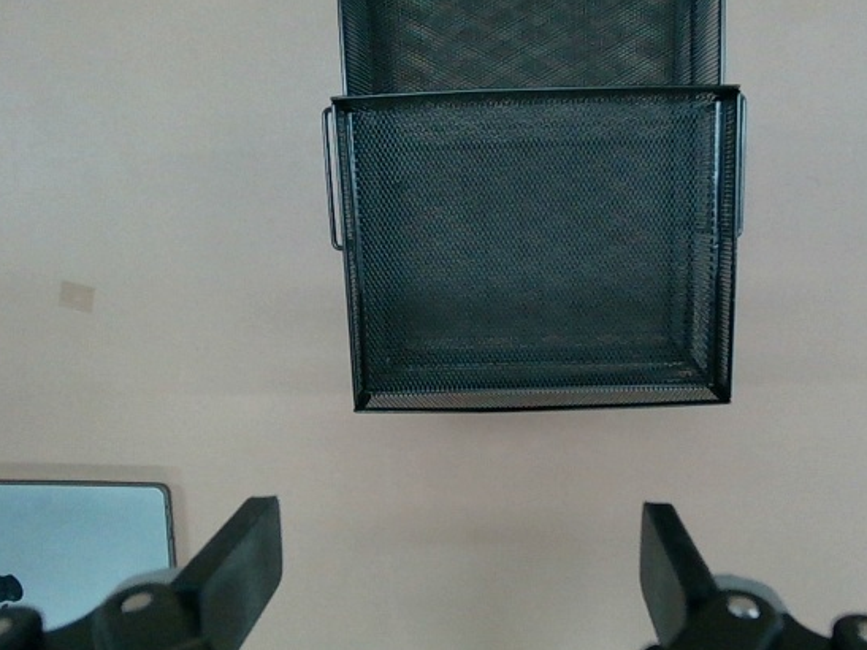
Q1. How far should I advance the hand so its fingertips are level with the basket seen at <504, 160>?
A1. about 36.9 cm

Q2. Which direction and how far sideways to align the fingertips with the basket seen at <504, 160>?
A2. right: 1.3 cm

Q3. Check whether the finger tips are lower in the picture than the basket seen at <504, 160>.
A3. yes

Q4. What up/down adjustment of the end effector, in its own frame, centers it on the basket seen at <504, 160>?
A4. up: 12.7 cm

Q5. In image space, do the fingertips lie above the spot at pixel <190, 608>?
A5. yes

